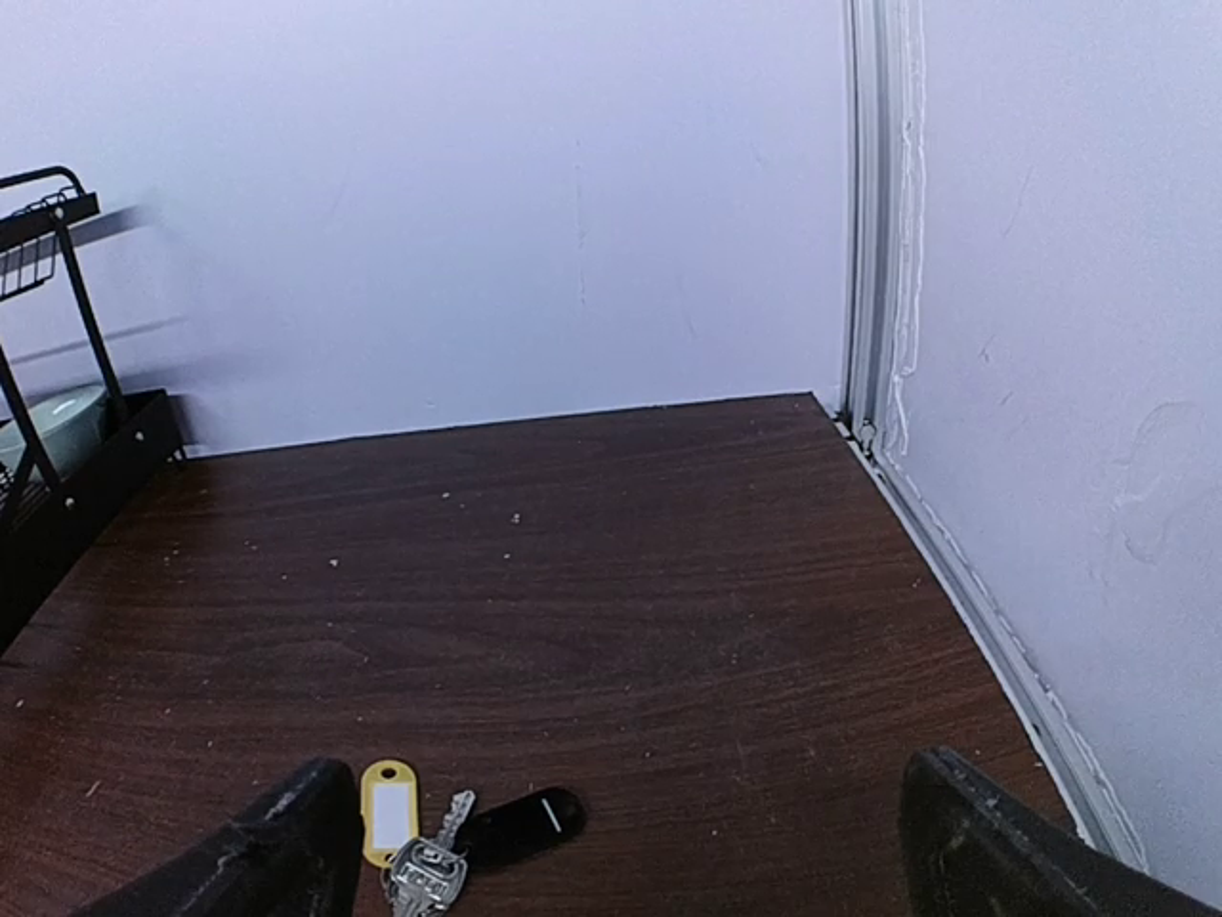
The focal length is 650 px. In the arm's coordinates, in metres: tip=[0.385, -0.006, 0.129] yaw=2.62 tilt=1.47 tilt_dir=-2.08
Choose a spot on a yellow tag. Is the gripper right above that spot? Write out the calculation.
Yellow tag: pixel (388, 784)
Spot straight below the gripper: below the image
Error right in the image ~ -0.104 m
Error up in the image ~ 0.075 m
Image right, in the arm's axes = (cos(yaw), sin(yaw)) = (cos(2.62), sin(2.62)) = (-0.867, 0.498)
Image up, in the arm's axes = (-sin(yaw), cos(yaw)) = (-0.498, -0.867)
Move = error right * image right + error up * image up = -0.104 * (-0.867, 0.498) + 0.075 * (-0.498, -0.867) = (0.053, -0.117) m
Target = tip + move = (0.385, -0.006) + (0.053, -0.117) = (0.438, -0.123) m
Distance to move = sqrt(0.053**2 + (-0.117)**2) = 0.128 m
Lined up (within 0.02 m)? 0.128 >= 0.02, so no
